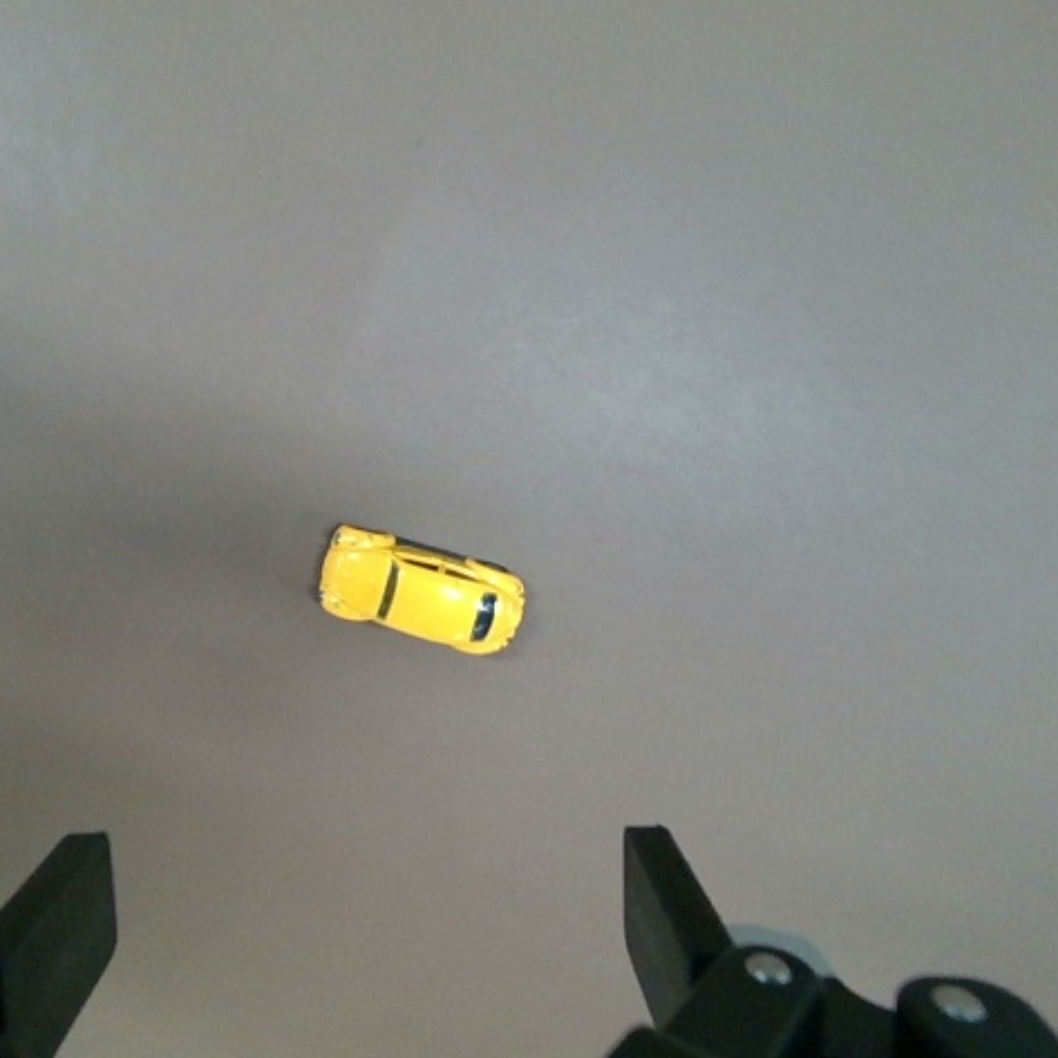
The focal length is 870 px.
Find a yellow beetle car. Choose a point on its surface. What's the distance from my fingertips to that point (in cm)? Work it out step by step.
Where the fingertips would meet: at (371, 839), depth: about 16.4 cm
Yellow beetle car: at (419, 589), depth: about 42.7 cm
Ahead = object depth - fingertip depth = 42.7 - 16.4 = 26.3 cm
Right of the fingertips: about 0.6 cm
Down from the fingertips: about -2.8 cm
Distance = sqrt(ahead^2 + right^2 + down^2) = sqrt(26.3^2 + 0.6^2 + (-2.8)^2) = 26.5 cm
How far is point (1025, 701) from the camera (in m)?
0.463
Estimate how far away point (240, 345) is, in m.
0.443
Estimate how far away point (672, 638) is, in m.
0.464
